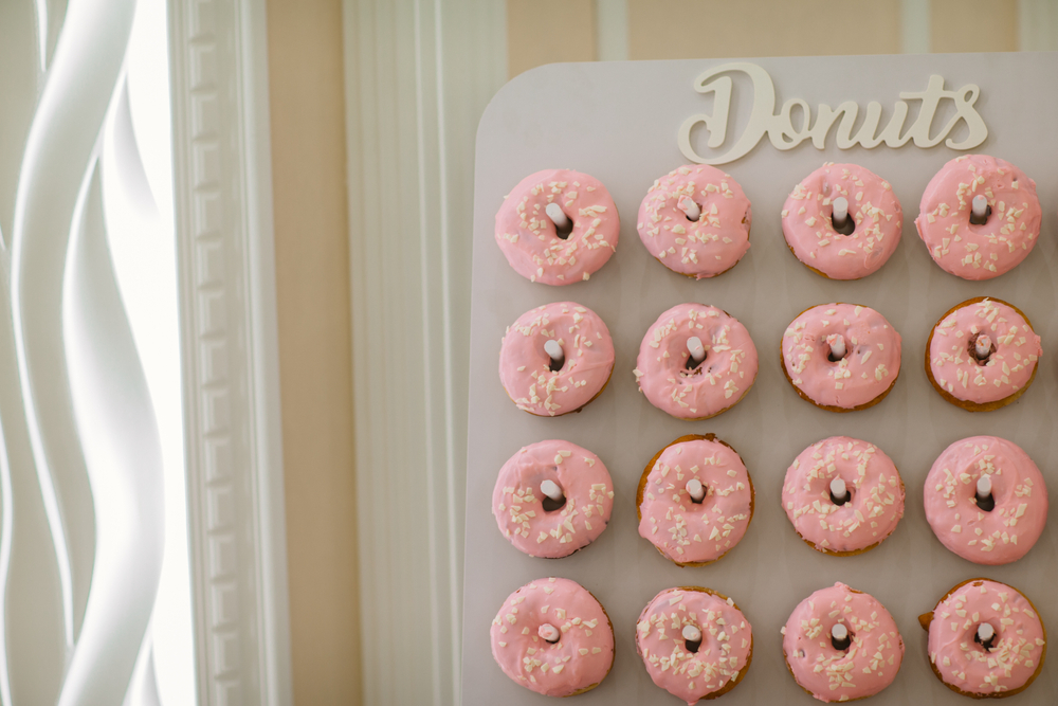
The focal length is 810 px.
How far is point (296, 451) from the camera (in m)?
0.649
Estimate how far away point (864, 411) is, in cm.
55.7
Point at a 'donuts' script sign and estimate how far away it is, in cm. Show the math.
Location: (826, 118)
Opposite edges: (689, 118), (983, 120)
Apparent span = √((983 - 689)² + (120 - 118)²) = 294 px
Physical span ≈ 20.5 cm
Depth = focal length × physical span / apparent span = 810 × 20.5 / 294 = 56.5 cm
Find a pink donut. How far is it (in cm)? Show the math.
Location: (1005, 504)
Opposite edges: (953, 444), (1019, 558)
Apparent span = √((1019 - 953)² + (558 - 444)²) = 132 px
Physical span ≈ 8.6 cm
Depth = focal length × physical span / apparent span = 810 × 8.6 / 132 = 52.8 cm
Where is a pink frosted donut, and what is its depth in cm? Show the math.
Location: (989, 235)
Opposite edges: (949, 272), (1009, 163)
Apparent span = √((1009 - 949)² + (272 - 163)²) = 124 px
Physical span ≈ 8.3 cm
Depth = focal length × physical span / apparent span = 810 × 8.3 / 124 = 54.2 cm
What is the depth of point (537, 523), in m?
0.548
